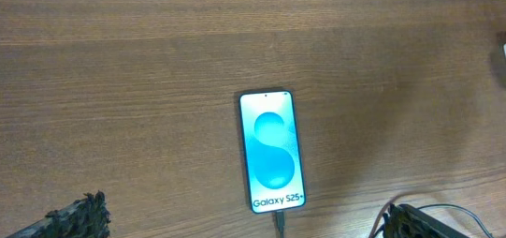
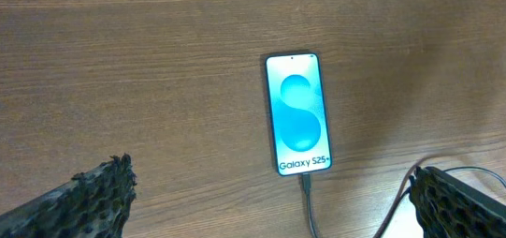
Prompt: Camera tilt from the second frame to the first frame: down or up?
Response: Up

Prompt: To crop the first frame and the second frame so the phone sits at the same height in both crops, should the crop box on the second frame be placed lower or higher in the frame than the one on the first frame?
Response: Higher

